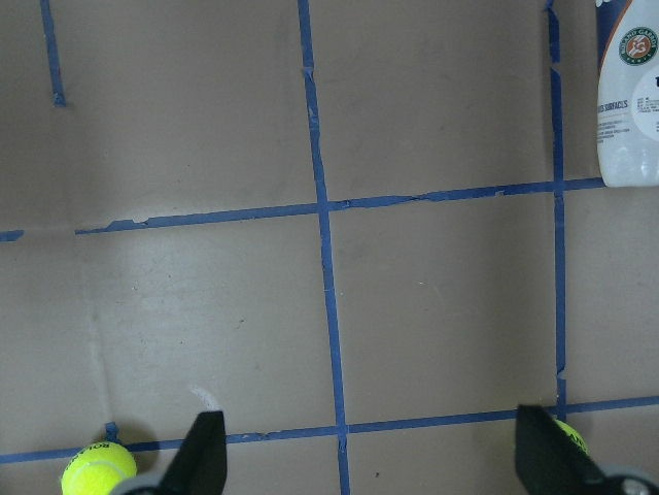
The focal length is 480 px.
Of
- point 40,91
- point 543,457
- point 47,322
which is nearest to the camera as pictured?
point 543,457

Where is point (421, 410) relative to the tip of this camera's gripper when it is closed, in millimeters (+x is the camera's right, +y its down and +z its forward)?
(81, 118, 348)

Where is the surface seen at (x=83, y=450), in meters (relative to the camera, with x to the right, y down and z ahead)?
(-0.252, 0.206, 0.473)

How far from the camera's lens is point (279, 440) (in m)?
0.511

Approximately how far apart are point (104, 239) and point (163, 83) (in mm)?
166

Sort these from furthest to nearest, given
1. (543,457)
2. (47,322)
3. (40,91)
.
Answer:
(47,322), (40,91), (543,457)

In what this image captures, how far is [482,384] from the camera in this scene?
19.88 inches

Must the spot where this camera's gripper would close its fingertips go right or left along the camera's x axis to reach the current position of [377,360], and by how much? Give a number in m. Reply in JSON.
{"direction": "right", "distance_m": 0.033}

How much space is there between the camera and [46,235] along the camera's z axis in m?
0.476

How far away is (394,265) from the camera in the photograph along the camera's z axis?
0.485m

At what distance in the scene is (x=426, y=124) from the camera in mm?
466

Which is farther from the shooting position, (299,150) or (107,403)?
(107,403)

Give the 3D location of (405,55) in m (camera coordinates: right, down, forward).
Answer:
(0.067, -0.181, 0.457)

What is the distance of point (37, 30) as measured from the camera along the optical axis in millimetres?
448

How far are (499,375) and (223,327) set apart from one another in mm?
295

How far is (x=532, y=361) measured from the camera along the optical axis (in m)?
0.502

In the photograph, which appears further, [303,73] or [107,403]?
[107,403]

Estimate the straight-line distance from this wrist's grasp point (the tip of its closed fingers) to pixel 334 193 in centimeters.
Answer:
33.4

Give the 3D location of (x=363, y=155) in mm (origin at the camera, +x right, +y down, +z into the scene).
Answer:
(28, -88, 470)

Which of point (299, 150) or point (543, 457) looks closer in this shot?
point (543, 457)

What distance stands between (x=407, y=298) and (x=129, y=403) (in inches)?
12.32

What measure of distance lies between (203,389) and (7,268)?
23.3 cm

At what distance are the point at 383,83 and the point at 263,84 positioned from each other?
11.6cm

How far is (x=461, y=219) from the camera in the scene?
48.0 centimetres

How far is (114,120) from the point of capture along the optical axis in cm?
46.1

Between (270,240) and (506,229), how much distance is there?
0.239 meters

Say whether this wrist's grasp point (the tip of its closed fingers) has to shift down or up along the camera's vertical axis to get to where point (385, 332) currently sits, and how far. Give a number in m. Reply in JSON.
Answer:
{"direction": "down", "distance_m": 0.032}
